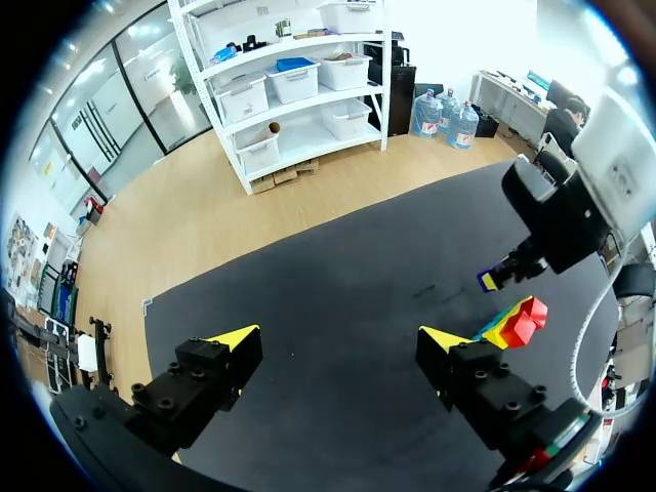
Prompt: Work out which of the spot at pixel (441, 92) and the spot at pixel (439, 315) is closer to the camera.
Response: The spot at pixel (439, 315).

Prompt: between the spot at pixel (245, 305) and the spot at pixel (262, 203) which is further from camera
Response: The spot at pixel (262, 203).

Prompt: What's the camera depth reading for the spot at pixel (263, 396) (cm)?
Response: 25.0 cm.

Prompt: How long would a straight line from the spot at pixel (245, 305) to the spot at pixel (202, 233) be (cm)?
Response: 126.5 cm.

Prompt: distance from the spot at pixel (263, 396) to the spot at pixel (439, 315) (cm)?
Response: 28.9 cm.

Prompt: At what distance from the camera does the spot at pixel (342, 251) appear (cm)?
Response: 35.6 cm.

